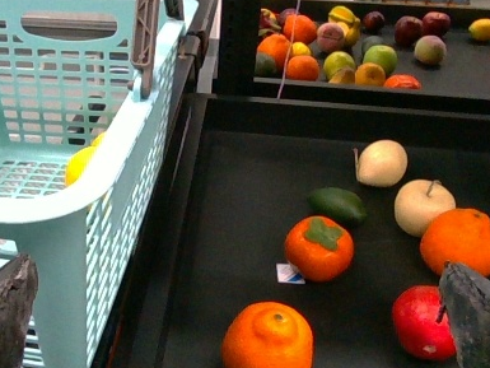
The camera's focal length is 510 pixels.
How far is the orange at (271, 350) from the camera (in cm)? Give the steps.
Actual span ~ 8.9 cm
Endpoints: (222, 350), (312, 350)
Apparent span = 312 - 222 = 90 px
Depth = focal length * actual span / apparent span = 510 * 8.9 / 90 = 50.4 cm
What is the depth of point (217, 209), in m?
0.791
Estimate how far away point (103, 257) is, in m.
0.324
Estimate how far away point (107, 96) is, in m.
0.564
